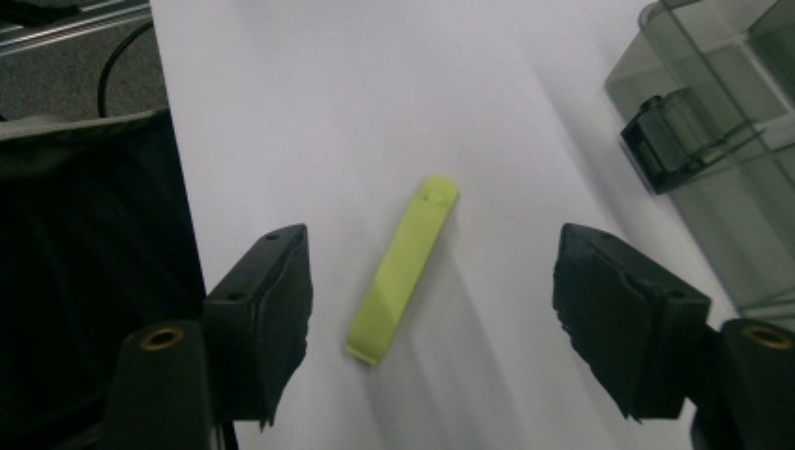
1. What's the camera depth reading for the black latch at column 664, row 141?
12.6 centimeters
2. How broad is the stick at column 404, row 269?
1.2 centimeters
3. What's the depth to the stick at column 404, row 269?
12.8 centimeters
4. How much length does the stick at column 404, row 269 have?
6.8 centimeters
